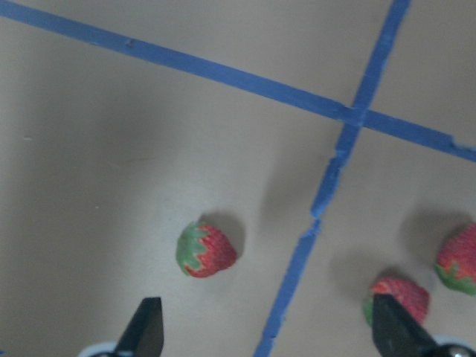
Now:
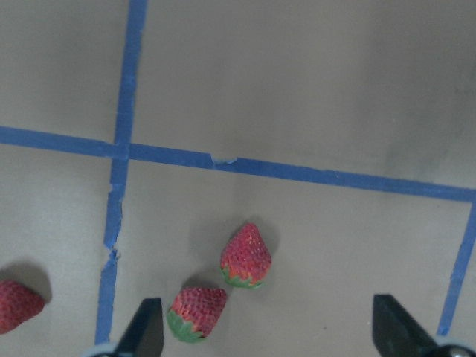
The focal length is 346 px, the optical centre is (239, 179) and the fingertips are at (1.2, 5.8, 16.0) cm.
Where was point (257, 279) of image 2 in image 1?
out of view
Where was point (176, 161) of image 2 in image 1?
[412, 138]
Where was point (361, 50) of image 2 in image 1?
out of view
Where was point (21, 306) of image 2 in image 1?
[224, 255]
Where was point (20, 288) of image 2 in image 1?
[225, 236]
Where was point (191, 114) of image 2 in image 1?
[443, 88]
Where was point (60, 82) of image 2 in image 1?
[314, 35]
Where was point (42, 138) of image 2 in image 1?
[279, 91]
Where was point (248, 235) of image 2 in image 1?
out of view
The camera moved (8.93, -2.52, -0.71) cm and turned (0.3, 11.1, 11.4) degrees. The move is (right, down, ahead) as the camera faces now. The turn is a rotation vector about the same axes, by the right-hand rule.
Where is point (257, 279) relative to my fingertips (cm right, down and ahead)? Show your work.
Same point in image 1: out of view, so can't triangulate
Depth: about 20.3 cm
Right of the camera = (x - centre x) * depth / focal length = (257 - 239) * 20.3 / 346 = 1.1 cm
Down from the camera = (y - centre y) * depth / focal length = (279 - 179) * 20.3 / 346 = 5.9 cm
Offset = (right, down, depth) - fingertips = (1.1, 5.9, 20.3) - (1.2, 5.8, 16.0) = (-0.1, 0.1, 4.3) cm
If I closed now, would that point be between the fingertips? no
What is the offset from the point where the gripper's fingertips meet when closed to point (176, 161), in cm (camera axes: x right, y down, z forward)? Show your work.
Same point in image 1: (412, 138)
Lens distortion: small
Without the rotation = (412, 138) rotated by (-0.3, -11.1, -11.4) degrees = (325, 118)
Shift in x = 325 - 176 = 149 px
Pixels from centre = 325 - 239 = 86 px
Depth = (focal length * move right - pixels from centre * move ahead) / shift = (346 * 8.93 - 86 * (-0.71)) / 149 = (3089.78 - (-61.06)) / 149 = 3150.84 / 149 = 21.1 cm
Right of the camera = (x - centre x) * depth / focal length = (176 - 239) * 21.1 / 346 = -3.8 cm
Down from the camera = (y - centre y) * depth / focal length = (161 - 179) * 21.1 / 346 = -1.1 cm
Offset = (right, down, depth) - fingertips = (-3.8, -1.1, 21.1) - (1.2, 5.8, 16.0) = (-5.0, -6.9, 5.1) cm
If I closed now, would that point be between the fingertips? no
